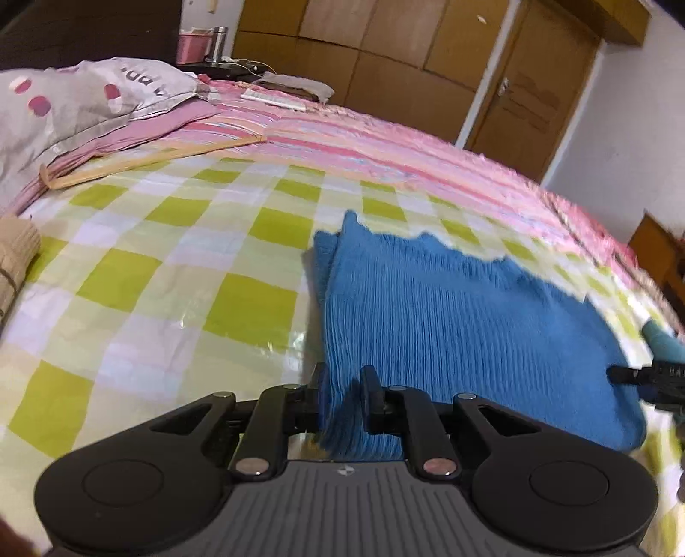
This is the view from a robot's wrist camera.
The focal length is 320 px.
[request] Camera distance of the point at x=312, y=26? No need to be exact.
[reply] 149 centimetres
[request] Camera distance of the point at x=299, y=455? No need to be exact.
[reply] 14 centimetres
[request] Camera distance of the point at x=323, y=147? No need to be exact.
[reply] 59 centimetres
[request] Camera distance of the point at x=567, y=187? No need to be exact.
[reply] 232 centimetres
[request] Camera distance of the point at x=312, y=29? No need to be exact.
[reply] 151 centimetres
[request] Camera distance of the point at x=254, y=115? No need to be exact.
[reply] 68 centimetres
